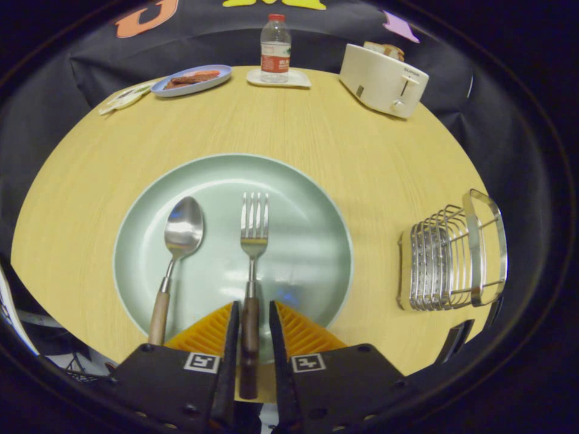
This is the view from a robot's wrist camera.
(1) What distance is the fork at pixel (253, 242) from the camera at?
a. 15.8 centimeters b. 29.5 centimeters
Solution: a. 15.8 centimeters
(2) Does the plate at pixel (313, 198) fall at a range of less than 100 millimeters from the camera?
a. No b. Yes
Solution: a. No
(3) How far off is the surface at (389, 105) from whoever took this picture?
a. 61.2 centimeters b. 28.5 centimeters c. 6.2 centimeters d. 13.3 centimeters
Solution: b. 28.5 centimeters
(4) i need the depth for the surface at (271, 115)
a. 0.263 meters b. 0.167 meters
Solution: a. 0.263 meters
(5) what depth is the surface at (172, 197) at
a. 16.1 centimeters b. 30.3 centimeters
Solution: a. 16.1 centimeters
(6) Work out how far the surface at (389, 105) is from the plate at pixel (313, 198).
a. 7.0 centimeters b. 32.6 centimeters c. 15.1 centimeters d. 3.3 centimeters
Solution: b. 32.6 centimeters
